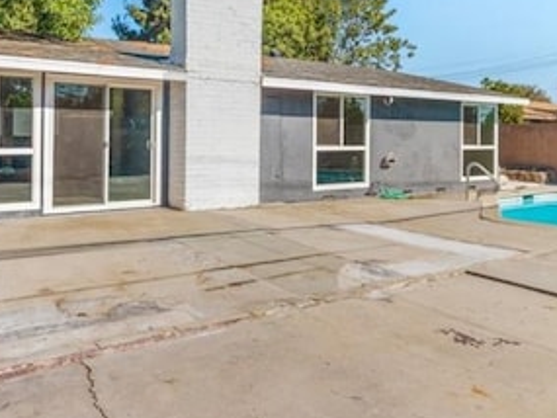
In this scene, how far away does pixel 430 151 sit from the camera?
13.5 m

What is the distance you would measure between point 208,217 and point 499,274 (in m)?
4.74

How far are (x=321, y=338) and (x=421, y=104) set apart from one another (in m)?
10.2

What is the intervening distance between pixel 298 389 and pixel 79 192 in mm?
6927

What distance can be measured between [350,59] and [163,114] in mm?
22337

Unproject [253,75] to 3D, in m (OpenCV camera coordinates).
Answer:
(-0.52, -2.66, 10.42)

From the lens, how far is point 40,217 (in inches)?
338

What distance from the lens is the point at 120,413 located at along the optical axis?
304 centimetres

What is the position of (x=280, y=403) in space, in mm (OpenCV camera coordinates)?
(0, 1071, 3213)

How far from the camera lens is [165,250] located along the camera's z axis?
263 inches

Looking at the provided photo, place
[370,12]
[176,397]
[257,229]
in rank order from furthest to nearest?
[370,12]
[257,229]
[176,397]

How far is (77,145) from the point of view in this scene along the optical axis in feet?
29.6

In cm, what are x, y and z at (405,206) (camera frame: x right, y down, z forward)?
(258, -12, 1139)

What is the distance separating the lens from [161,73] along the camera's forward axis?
9.25 m

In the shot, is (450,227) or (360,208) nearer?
(450,227)

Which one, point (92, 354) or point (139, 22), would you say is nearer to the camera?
point (92, 354)

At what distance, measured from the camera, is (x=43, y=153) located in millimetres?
8635

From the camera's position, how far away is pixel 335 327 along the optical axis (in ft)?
14.5

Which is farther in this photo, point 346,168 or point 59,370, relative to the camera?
point 346,168

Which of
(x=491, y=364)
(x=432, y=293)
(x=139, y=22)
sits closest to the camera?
(x=491, y=364)

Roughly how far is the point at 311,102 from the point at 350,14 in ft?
67.7

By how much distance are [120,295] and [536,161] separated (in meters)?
17.6

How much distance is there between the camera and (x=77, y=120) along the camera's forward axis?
29.4 feet
